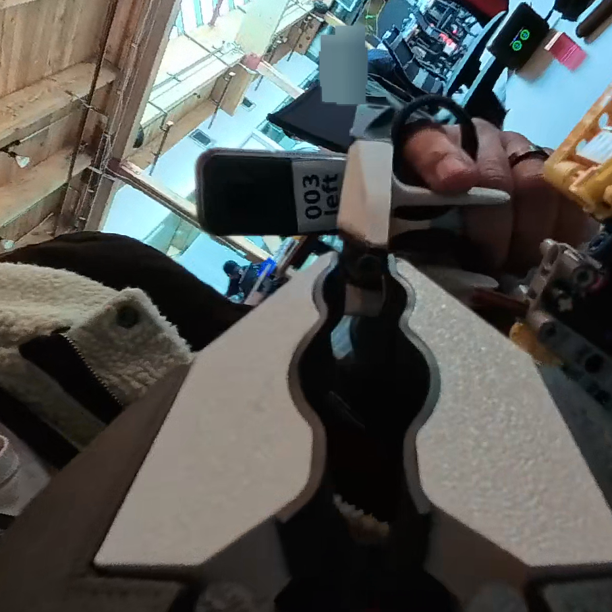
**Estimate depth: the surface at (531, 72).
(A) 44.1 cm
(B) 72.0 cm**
B

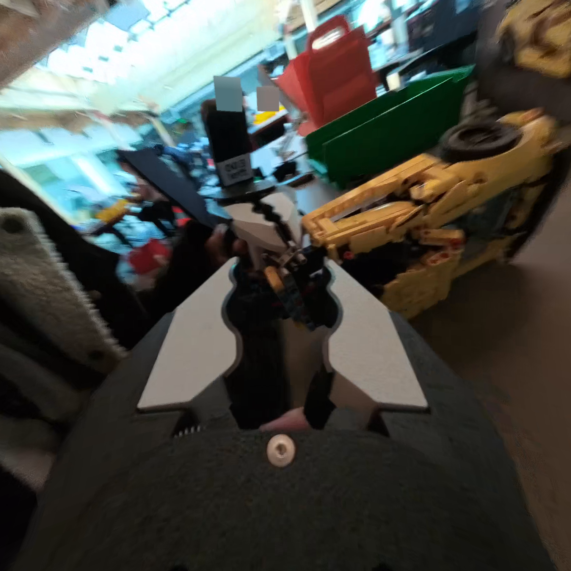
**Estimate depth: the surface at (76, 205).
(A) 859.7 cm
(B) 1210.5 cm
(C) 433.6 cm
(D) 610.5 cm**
C

